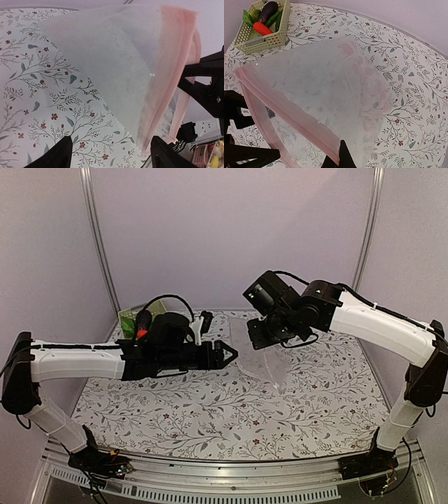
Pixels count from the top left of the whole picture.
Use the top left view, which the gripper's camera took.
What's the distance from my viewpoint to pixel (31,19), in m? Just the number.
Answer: 0.320
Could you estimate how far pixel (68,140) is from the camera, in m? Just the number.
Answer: 0.087
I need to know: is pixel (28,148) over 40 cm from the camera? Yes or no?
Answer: no
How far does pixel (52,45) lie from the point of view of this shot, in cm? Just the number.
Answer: 33.4
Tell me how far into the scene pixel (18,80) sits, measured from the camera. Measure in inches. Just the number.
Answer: 9.0
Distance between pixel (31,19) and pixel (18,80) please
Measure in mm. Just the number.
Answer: 249
